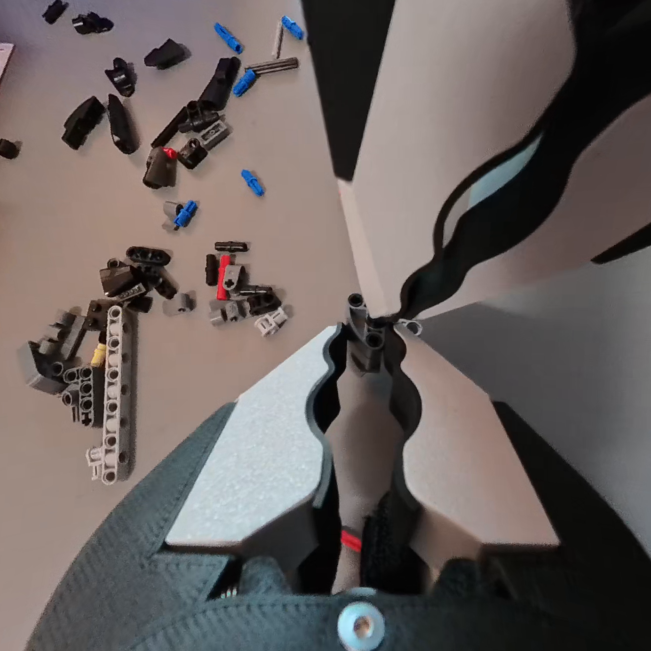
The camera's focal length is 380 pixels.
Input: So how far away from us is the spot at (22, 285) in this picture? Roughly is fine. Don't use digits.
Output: twenty-three centimetres
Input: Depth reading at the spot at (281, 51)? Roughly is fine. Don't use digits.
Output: twenty-five centimetres
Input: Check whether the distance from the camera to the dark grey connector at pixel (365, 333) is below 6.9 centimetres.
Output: no
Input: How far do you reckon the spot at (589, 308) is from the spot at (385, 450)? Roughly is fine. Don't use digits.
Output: eleven centimetres
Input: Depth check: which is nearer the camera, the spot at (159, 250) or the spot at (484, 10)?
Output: the spot at (484, 10)
